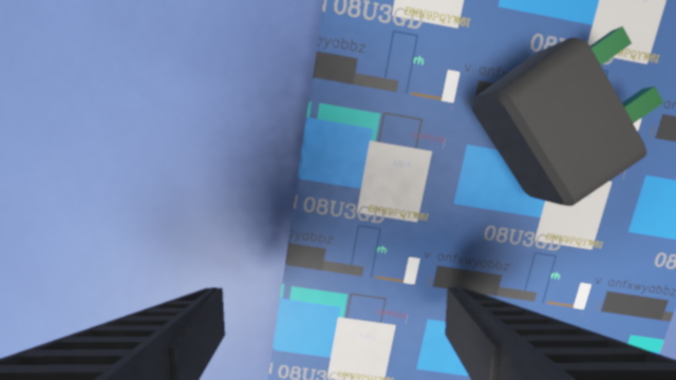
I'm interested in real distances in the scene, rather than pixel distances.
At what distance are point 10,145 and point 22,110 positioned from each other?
1.6cm

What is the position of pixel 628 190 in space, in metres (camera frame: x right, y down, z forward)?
(0.110, 0.000, 0.115)

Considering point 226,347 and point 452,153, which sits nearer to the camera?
point 452,153

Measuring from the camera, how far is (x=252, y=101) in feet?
0.41

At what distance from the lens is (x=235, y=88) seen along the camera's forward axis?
12.3cm

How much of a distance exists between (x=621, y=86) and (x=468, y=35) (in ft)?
0.19

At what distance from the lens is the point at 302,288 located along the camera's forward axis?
11.8cm

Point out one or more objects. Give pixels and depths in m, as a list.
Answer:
- charger (565, 119): 0.088 m
- book (453, 197): 0.114 m

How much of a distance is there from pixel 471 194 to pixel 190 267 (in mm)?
121

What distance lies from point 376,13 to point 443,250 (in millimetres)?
89

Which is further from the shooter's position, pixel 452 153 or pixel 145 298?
pixel 145 298

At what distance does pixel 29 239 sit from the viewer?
0.13 meters

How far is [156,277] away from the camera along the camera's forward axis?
13.4 centimetres

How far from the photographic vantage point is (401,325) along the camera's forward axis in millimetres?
121

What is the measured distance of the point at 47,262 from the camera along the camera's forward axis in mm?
131

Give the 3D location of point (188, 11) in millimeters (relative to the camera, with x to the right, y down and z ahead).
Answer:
(-58, -69, 118)

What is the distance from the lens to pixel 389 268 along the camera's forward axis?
11.8 centimetres
